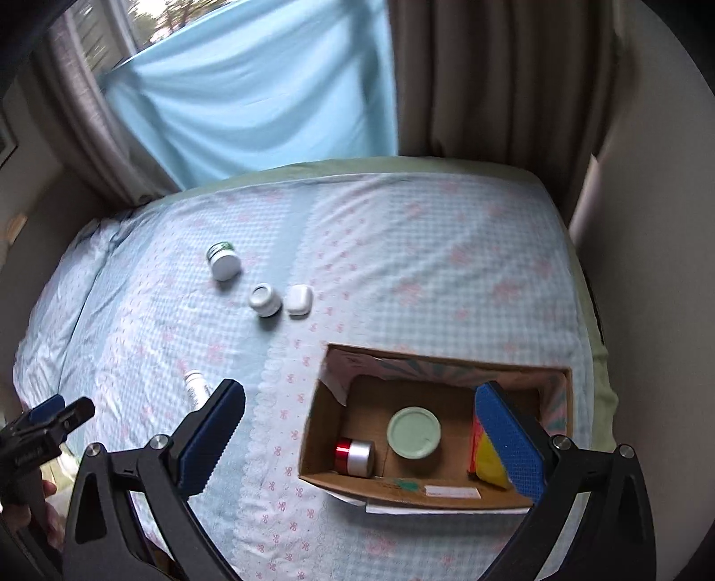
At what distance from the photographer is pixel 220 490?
34.2 cm

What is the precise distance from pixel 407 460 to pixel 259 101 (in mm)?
1098

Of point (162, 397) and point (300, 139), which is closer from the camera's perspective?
point (162, 397)

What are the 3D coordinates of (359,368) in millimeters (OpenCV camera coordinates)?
(3, 90, 384)

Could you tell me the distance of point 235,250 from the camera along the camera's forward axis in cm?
59.7

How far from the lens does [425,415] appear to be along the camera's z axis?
0.326 m

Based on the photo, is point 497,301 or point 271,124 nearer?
point 497,301

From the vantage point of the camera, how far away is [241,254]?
58.7cm

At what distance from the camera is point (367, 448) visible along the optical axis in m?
0.311

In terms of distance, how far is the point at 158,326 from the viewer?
0.537 meters

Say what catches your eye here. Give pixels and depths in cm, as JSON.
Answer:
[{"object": "red-and-silver container", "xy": [355, 455], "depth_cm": 30.5}, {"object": "cardboard box", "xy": [339, 485], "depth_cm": 25.9}, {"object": "pale-green-lidded jar", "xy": [413, 432], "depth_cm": 31.8}]

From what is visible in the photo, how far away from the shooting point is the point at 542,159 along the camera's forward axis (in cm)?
57.1

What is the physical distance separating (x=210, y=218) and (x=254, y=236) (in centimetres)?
21.9

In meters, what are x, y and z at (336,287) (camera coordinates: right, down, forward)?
(-0.038, -0.033, 0.494)

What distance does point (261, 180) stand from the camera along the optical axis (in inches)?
28.03

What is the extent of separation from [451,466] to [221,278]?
1.837 feet

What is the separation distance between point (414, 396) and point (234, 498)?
34.3cm

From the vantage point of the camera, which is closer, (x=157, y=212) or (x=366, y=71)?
(x=366, y=71)
